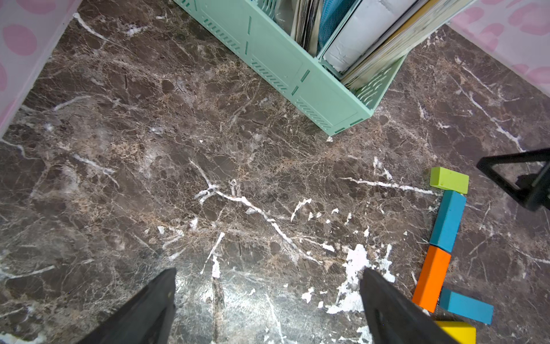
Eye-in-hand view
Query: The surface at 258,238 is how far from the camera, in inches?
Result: Approx. 10.5 inches
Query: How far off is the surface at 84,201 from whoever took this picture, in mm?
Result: Approx. 230 millimeters
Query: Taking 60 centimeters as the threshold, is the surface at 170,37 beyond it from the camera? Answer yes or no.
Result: No
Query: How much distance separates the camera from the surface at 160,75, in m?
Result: Approx. 0.255 meters
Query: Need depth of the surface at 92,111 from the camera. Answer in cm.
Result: Approx. 23.8 centimeters
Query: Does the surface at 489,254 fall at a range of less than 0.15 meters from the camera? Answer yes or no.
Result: No
